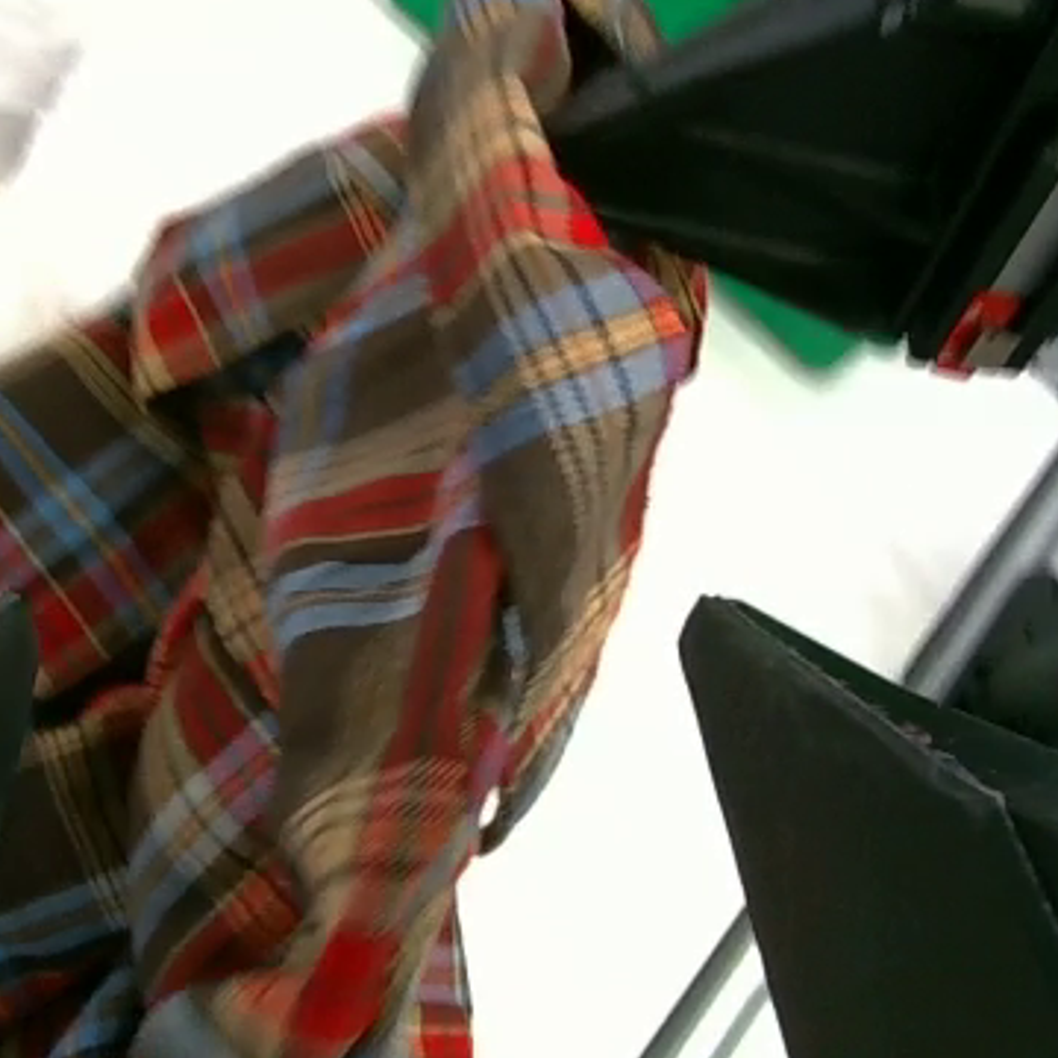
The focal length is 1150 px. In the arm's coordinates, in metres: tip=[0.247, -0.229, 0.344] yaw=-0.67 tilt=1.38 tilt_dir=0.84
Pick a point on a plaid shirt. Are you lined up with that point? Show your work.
Plaid shirt: pixel (324, 486)
Where the gripper would land if lowered vertically: (128, 912)
Offset right in the picture ≈ 0.011 m
Offset up in the picture ≈ 0.059 m
Picture right, in the arm's axes = (cos(yaw), sin(yaw)) = (cos(-0.67), sin(-0.67)) = (0.784, -0.621)
Picture up, in the arm's axes = (-sin(yaw), cos(yaw)) = (0.621, 0.784)
Move = offset right × picture right + offset up × picture up = 0.011 × (0.784, -0.621) + 0.059 × (0.621, 0.784) = (0.045, 0.039) m
New position = tip + move = (0.247, -0.229) + (0.045, 0.039) = (0.292, -0.190) m
Distance to move = √(0.045² + 0.039²) = 0.060 m
Lined up (within 0.02 m)? 0.060 ≥ 0.02, so no
